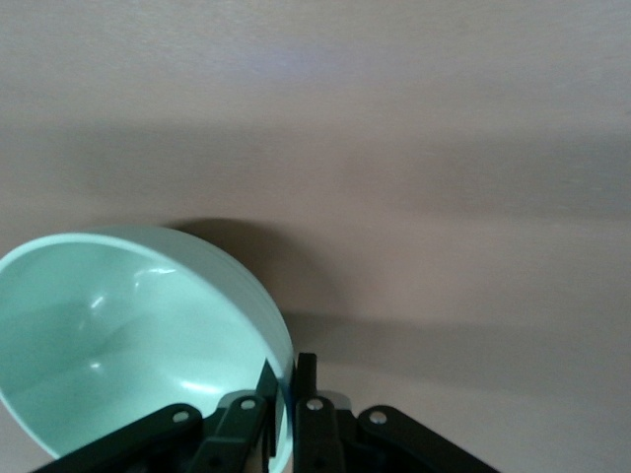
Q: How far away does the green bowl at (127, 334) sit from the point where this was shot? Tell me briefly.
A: Maybe 19.2 centimetres.
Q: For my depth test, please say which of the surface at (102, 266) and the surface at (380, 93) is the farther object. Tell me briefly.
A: Farther: the surface at (102, 266)
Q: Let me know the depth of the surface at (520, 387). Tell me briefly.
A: I'd estimate 17.8 centimetres.
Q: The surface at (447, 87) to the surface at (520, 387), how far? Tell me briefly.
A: ~14.0 centimetres
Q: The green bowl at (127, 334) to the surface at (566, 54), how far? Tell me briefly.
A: The distance is about 22.1 centimetres.
